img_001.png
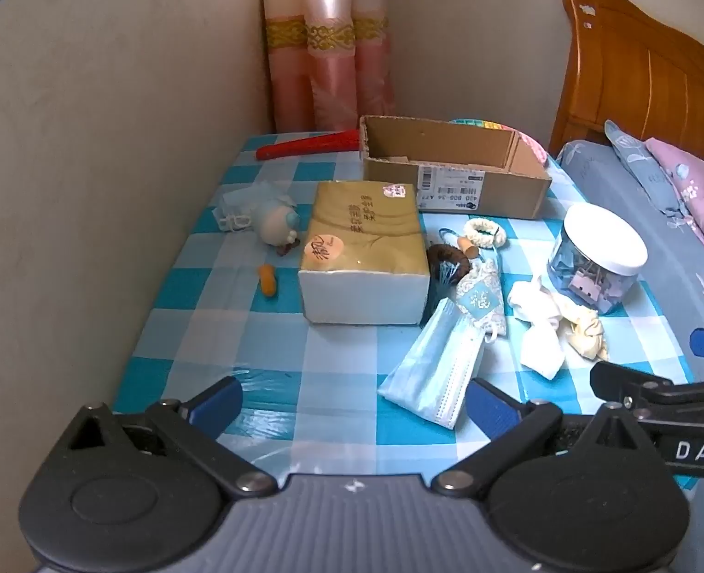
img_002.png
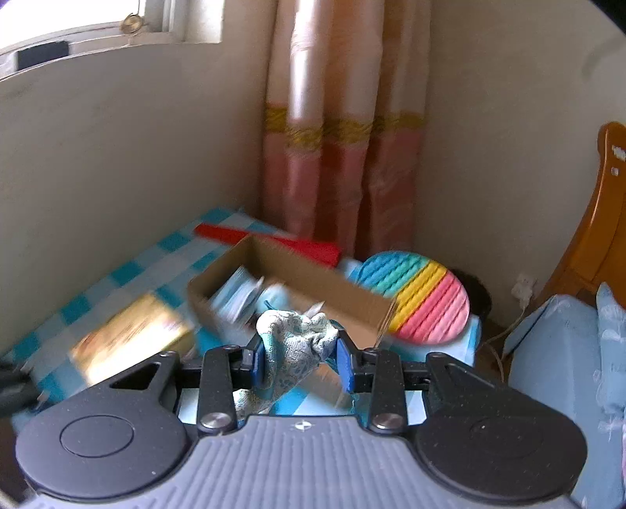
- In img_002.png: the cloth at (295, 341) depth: 12.5 centimeters
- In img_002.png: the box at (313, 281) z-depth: 40.0 centimeters
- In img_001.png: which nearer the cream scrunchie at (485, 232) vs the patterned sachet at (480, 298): the patterned sachet
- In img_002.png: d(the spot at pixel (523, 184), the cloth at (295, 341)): 106.2 centimeters
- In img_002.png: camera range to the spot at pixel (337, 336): 12.7 centimeters
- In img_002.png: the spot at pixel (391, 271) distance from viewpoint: 48.2 centimeters
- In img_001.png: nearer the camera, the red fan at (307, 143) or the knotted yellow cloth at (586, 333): the knotted yellow cloth
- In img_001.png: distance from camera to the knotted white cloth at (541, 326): 25.2 centimeters
